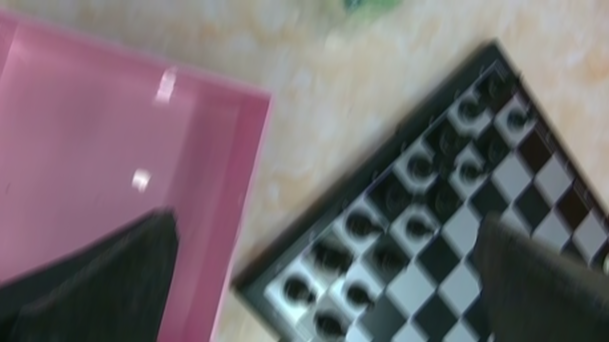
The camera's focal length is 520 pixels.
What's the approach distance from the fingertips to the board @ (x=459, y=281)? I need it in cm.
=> about 10.6 centimetres
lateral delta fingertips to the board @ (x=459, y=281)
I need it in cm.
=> 10.6 centimetres right
